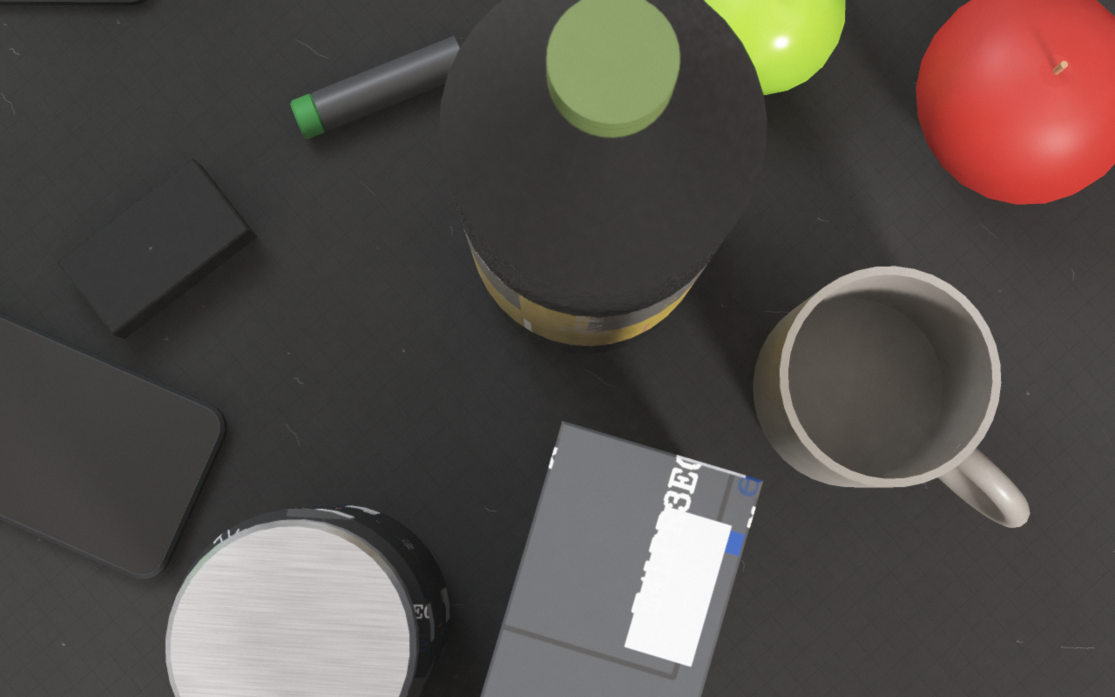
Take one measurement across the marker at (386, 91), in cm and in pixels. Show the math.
Physical span ≈ 1.6 cm
Opposite edges: (377, 66), (392, 105)
Apparent span = √((392 - 377)² + (105 - 66)²) = 42 px
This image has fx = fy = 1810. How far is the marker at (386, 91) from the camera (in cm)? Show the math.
Depth = focal length × physical span / apparent span = 1810 × 1.6 / 42 = 69.0 cm
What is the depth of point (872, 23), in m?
0.724
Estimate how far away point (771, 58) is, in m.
0.671
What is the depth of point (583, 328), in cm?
60.2
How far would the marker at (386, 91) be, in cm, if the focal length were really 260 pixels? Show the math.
Depth = focal length × physical span / apparent span = 260 × 1.6 / 42 = 9.9 cm
